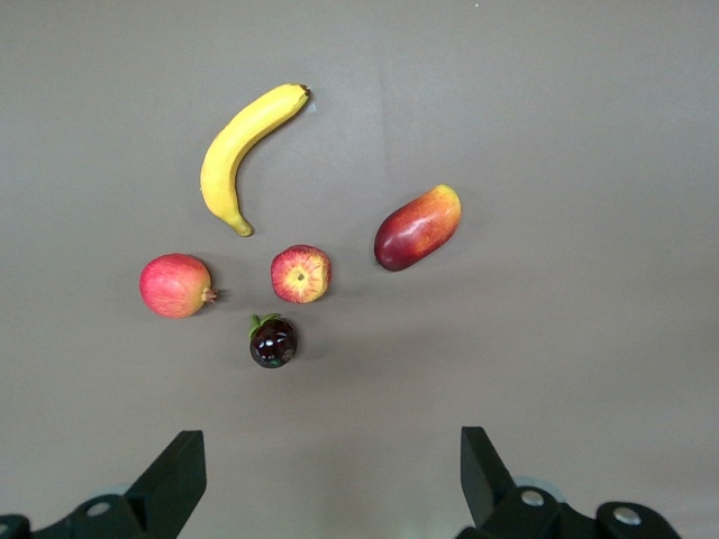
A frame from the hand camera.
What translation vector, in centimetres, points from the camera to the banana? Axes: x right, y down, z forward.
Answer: (-8.6, -19.4, 48.4)
